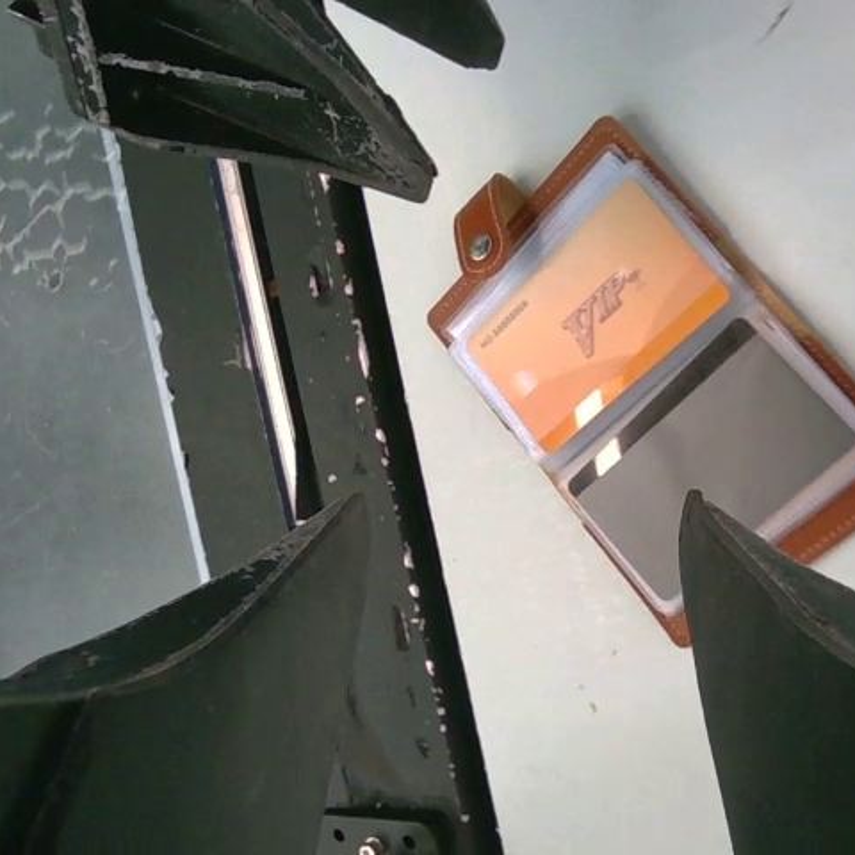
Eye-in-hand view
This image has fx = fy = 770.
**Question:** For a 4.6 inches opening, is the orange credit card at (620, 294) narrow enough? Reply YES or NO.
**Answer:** YES.

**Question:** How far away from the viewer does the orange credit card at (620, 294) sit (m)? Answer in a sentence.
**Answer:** The orange credit card at (620, 294) lies at roughly 0.259 meters from the camera.

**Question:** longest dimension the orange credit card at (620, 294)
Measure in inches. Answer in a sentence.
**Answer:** A ruler laid along the orange credit card at (620, 294) would read about 3.3 inches.

